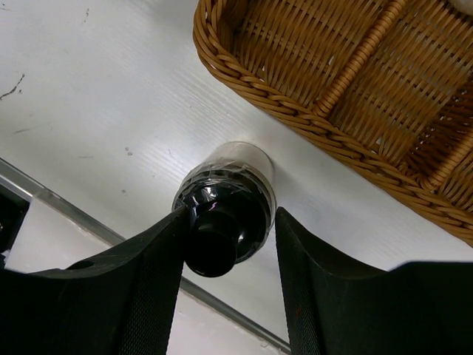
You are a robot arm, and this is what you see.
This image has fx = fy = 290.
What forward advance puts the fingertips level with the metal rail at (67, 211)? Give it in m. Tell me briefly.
Around 0.077 m forward.
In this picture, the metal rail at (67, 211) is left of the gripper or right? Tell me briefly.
Left, I think.
